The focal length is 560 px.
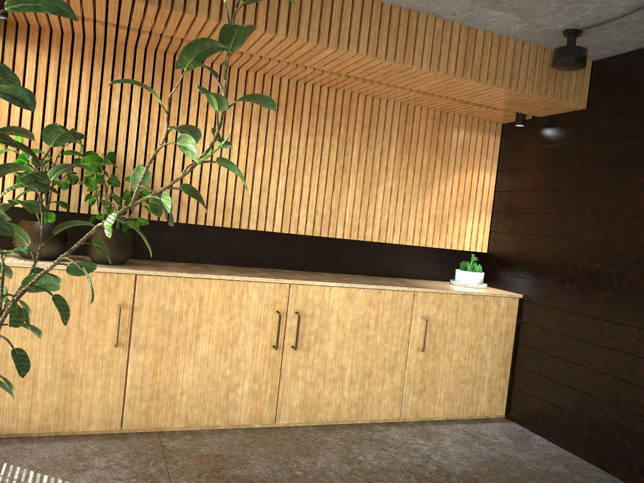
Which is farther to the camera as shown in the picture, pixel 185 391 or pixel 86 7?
pixel 185 391

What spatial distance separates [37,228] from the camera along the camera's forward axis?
4077 millimetres

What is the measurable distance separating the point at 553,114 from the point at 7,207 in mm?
4722

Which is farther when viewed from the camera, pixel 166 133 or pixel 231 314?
pixel 231 314

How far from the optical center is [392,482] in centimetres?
395

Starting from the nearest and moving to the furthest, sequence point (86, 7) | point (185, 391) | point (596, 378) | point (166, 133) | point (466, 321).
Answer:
point (166, 133), point (86, 7), point (185, 391), point (596, 378), point (466, 321)

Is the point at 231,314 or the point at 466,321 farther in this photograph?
the point at 466,321

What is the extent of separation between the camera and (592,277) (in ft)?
15.9

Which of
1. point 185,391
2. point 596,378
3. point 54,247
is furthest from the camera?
point 596,378

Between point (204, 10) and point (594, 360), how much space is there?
4159 millimetres

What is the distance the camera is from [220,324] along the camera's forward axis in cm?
449

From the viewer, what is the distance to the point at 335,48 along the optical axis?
13.5 feet

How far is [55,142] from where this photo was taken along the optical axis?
2.63 m

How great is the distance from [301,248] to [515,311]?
7.34 feet

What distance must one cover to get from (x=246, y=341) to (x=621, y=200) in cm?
333

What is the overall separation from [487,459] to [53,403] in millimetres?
3396

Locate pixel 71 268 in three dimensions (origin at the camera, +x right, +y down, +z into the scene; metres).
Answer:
(-1.06, 0.11, 2.35)

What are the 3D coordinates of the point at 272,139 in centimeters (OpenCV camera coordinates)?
(-46, -95, 516)

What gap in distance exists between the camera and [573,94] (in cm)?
499

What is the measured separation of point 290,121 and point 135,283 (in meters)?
2.07

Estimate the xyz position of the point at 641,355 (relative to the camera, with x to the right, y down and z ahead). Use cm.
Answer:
(250, 89, 436)

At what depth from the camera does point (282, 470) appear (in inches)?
156

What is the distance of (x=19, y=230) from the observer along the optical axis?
263cm
